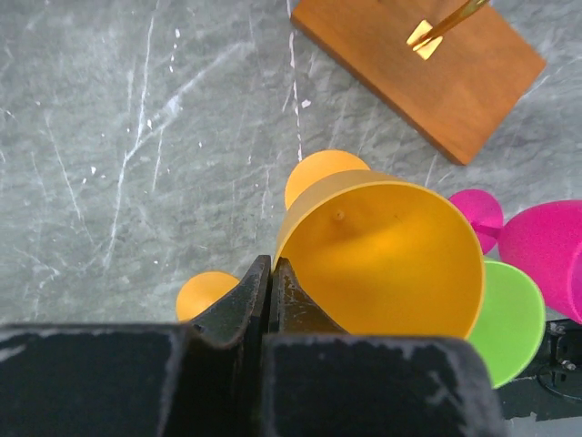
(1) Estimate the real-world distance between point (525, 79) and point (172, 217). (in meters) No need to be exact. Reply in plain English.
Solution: The distance separating point (525, 79) and point (172, 217) is roughly 0.36 m.
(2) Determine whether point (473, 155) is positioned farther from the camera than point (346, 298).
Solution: Yes.
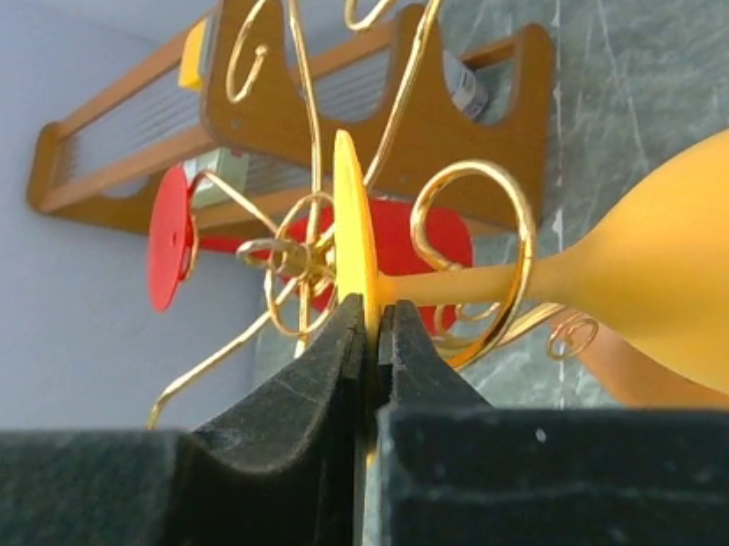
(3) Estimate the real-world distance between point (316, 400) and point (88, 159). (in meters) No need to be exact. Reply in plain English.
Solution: The distance separating point (316, 400) and point (88, 159) is roughly 0.69 m.
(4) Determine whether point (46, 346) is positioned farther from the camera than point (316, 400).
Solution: Yes.
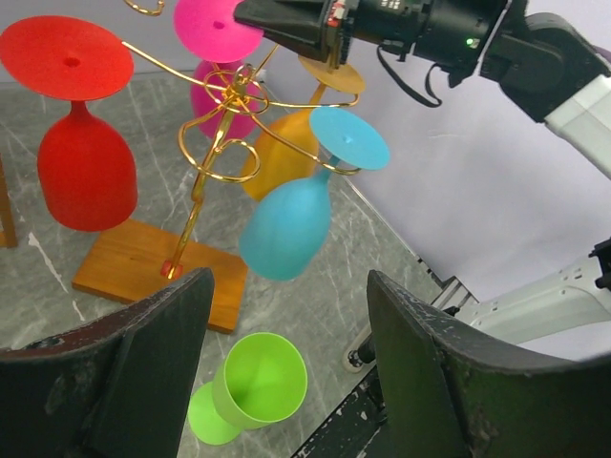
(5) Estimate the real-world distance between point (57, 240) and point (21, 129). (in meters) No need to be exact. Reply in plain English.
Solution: The distance separating point (57, 240) and point (21, 129) is roughly 0.21 m.
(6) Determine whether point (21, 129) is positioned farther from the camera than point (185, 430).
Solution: Yes.
